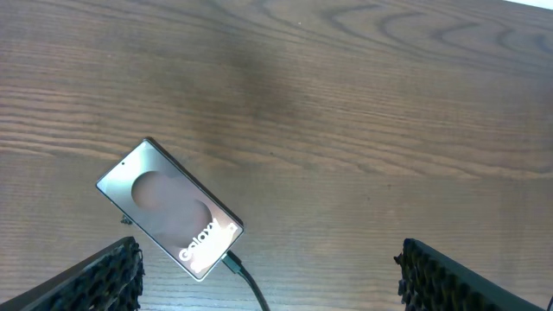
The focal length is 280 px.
longest extent of the phone at (149, 186) (cm): 16.3
the phone at (149, 186) width across (cm): 8.2
the phone at (149, 186) observed depth (cm): 32.9
